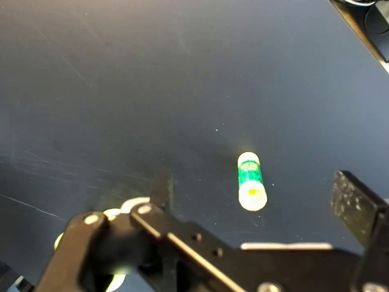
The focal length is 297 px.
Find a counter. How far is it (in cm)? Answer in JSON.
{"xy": [165, 81], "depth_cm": 41.7}
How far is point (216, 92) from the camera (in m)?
0.414
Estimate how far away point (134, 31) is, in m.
0.398
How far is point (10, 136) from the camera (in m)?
0.475
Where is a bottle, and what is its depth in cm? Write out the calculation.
Location: (250, 178)
Edge pixels: (239, 182), (263, 181)
Span in the image = √((263 - 239)² + (182 - 181)²) = 24 px
True span ≈ 2.8 cm
Distance from the camera = focal length × true span / span in the image = 297 × 2.8 / 24 = 34.6 cm
